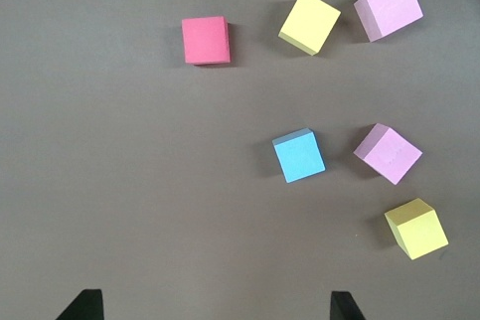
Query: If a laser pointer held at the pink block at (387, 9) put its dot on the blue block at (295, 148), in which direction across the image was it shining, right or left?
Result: left
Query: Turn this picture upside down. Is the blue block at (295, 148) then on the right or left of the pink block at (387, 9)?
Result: right
